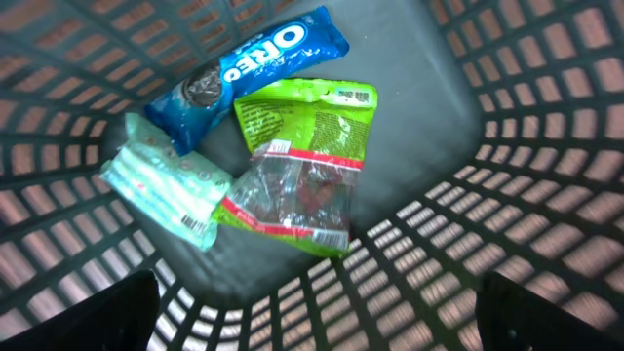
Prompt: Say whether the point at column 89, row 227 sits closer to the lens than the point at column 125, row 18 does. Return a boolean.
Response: false

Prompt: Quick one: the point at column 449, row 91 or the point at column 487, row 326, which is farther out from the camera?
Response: point at column 449, row 91

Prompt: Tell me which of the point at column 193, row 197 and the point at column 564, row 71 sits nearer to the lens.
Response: point at column 564, row 71

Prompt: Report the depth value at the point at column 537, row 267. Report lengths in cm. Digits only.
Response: 18.3

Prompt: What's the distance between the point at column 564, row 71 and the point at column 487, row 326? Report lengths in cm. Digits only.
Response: 24.0

